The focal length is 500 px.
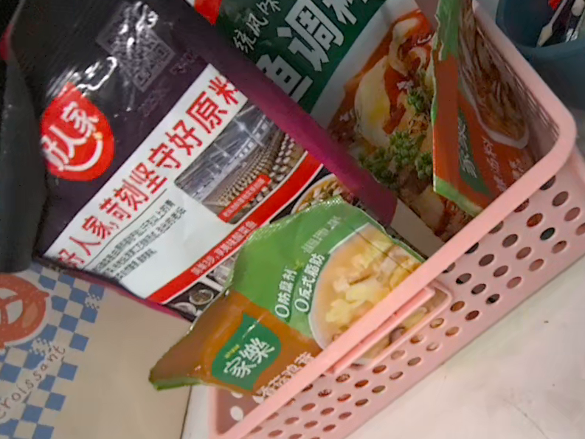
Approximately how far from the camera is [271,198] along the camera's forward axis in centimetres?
24.5

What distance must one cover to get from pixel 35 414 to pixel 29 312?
3.09 inches

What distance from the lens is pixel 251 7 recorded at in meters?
0.263

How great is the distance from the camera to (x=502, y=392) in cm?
24.5

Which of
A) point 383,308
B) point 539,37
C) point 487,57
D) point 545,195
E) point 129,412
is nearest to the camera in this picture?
point 545,195

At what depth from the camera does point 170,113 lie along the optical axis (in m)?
0.225

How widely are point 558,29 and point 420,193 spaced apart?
12.9 centimetres

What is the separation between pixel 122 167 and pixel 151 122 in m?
0.029

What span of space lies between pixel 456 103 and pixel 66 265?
0.217m

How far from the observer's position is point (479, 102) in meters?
0.239

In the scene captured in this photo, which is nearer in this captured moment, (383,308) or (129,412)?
(383,308)

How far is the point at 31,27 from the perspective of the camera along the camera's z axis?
0.720ft

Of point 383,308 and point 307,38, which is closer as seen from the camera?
point 383,308

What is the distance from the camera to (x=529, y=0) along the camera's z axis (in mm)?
293

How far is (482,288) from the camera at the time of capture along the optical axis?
242 mm

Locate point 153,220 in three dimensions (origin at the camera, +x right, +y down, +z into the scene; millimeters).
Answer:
(-60, 3, 264)

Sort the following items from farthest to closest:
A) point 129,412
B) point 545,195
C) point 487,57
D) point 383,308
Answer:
point 129,412 → point 487,57 → point 383,308 → point 545,195

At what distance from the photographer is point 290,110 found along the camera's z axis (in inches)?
8.83

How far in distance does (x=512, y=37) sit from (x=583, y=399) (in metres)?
0.192

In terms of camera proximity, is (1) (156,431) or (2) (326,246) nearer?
(2) (326,246)

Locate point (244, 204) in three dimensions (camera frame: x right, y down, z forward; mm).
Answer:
(-19, -5, 250)

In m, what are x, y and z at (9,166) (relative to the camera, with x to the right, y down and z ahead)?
(-0.111, -0.018, 0.255)
